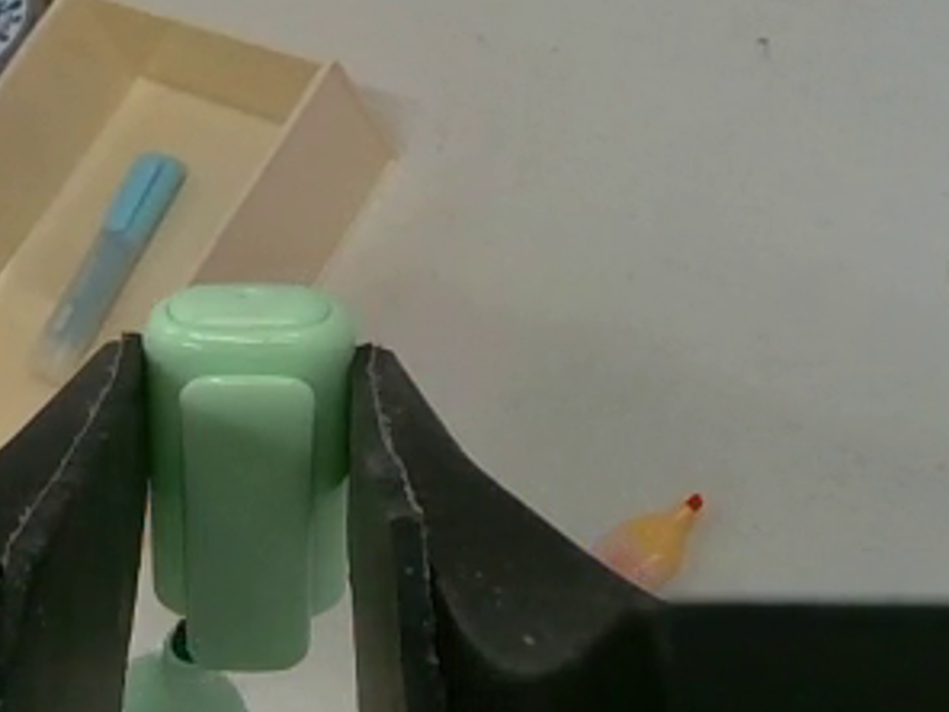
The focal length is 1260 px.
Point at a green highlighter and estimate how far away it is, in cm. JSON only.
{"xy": [251, 364], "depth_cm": 13.6}
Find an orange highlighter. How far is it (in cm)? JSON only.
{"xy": [642, 550], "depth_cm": 42.1}
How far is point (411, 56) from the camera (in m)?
0.587
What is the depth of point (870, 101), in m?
0.480
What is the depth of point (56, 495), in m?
0.098
